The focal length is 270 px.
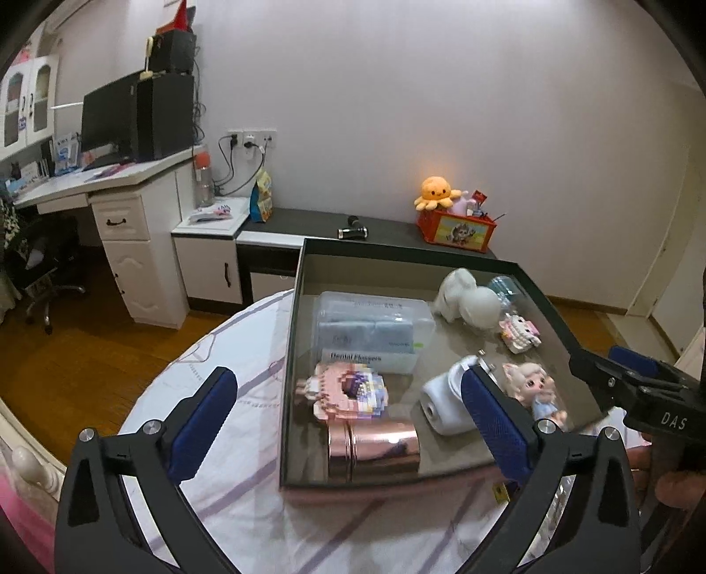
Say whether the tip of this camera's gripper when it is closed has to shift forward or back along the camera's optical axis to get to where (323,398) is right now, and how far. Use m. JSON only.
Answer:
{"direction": "forward", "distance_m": 0.041}

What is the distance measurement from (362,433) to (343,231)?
3.232ft

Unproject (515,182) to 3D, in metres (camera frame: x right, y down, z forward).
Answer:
(0.907, -0.580, 1.173)

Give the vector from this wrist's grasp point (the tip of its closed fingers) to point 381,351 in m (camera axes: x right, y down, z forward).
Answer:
(0.026, 0.011, 0.071)

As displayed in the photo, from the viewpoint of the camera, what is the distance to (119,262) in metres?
0.838

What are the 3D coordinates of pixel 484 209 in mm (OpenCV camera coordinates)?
(739, -436, 1283)

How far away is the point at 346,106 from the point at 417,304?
114.4 cm

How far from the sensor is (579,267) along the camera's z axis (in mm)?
1470

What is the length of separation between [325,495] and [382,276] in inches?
9.23

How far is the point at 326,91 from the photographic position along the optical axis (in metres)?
0.954

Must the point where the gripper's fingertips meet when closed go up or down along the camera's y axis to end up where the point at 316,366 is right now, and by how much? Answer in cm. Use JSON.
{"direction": "down", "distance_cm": 2.1}

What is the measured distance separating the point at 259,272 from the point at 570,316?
7.186ft

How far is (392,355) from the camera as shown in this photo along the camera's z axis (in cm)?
20.4

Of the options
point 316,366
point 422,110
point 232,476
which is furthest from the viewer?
point 422,110

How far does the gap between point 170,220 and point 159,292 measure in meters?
0.304

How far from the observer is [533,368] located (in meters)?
0.191

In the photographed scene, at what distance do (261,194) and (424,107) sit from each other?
0.827 meters

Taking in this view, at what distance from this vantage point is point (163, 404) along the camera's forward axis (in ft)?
0.541

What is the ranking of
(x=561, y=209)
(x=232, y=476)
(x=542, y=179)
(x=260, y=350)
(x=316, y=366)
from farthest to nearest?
(x=561, y=209)
(x=542, y=179)
(x=260, y=350)
(x=316, y=366)
(x=232, y=476)

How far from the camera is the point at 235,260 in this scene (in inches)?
40.66

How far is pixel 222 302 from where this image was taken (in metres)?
1.173

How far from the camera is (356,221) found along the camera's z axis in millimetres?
1161

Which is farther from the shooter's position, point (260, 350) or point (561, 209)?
point (561, 209)

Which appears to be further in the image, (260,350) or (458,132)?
(458,132)

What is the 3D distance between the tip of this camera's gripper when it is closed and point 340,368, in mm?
63

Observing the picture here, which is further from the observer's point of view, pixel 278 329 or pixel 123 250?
pixel 123 250

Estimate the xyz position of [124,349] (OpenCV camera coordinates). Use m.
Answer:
(-1.031, 0.270, 0.926)
